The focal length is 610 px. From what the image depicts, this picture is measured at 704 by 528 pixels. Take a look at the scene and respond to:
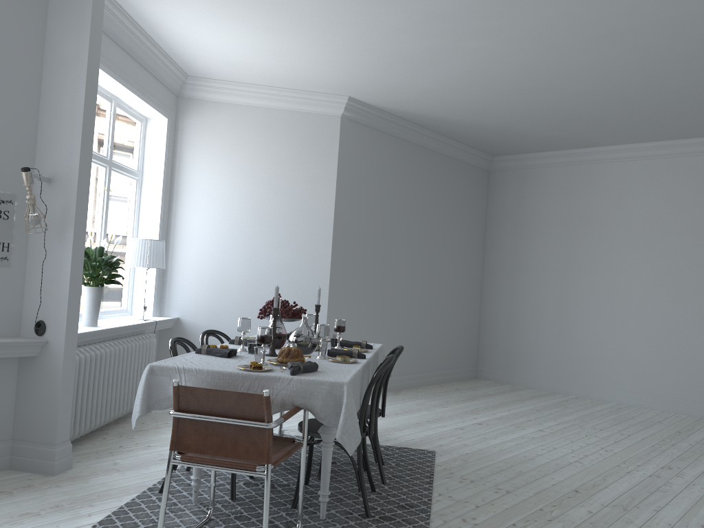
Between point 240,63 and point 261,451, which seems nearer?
point 261,451

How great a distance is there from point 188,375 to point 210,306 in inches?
136

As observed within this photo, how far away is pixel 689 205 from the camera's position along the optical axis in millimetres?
7490

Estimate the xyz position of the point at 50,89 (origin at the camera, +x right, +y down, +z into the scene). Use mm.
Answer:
(-1945, -1129, 3934)

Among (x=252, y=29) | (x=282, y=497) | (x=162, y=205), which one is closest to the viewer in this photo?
(x=282, y=497)

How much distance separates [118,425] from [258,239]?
7.85 ft

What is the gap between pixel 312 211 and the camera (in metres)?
6.70

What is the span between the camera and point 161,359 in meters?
6.37

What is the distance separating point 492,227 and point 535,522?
6.13 m

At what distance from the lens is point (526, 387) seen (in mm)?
8664

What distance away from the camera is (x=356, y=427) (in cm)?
296

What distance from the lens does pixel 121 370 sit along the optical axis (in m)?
4.95

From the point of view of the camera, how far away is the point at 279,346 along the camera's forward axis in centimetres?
414

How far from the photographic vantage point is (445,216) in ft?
27.8

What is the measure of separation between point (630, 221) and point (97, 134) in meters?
6.43

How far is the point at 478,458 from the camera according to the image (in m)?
4.85

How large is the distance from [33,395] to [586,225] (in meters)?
6.98

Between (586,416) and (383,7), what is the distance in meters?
4.92

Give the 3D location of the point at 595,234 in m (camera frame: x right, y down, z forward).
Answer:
(3.28, -0.40, 8.22)

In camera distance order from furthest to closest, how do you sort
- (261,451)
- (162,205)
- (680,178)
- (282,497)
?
(680,178) > (162,205) > (282,497) > (261,451)

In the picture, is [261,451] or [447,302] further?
[447,302]

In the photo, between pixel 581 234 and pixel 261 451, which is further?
pixel 581 234

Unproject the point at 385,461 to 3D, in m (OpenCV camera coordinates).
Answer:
(0.25, 1.47, 4.55)
